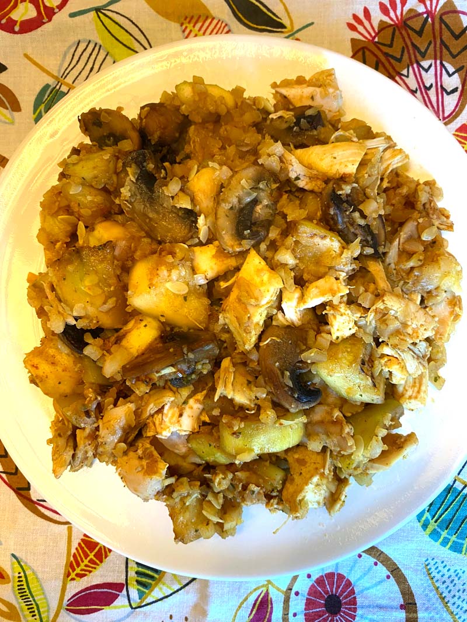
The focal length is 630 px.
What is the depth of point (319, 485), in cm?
31.5
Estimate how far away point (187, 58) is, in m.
0.36
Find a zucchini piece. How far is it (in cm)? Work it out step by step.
Position in the image: (262, 435)
Edge pixels: (220, 441), (305, 429)
Span in pixels = √((305 − 220)² + (441 − 429)²) = 86 px
Physical span ≈ 4.2 cm
Depth = focal length × physical span ÷ span in pixels = 630 × 4.2 ÷ 86 = 30.8 cm
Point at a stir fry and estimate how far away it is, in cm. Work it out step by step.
Position in the image: (241, 301)
Edge pixels: (188, 540), (286, 81)
Span in pixels = √((286 − 188)² + (540 − 81)²) = 469 px
Physical span ≈ 23.2 cm
Depth = focal length × physical span ÷ span in pixels = 630 × 23.2 ÷ 469 = 31.2 cm
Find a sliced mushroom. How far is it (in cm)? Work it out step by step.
Position in the image: (177, 358)
Edge pixels: (122, 373), (218, 346)
Span in pixels = √((218 − 122)² + (373 − 346)²) = 100 px
Physical span ≈ 4.8 cm
Depth = focal length × physical span ÷ span in pixels = 630 × 4.8 ÷ 100 = 30.2 cm
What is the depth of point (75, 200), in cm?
31.5
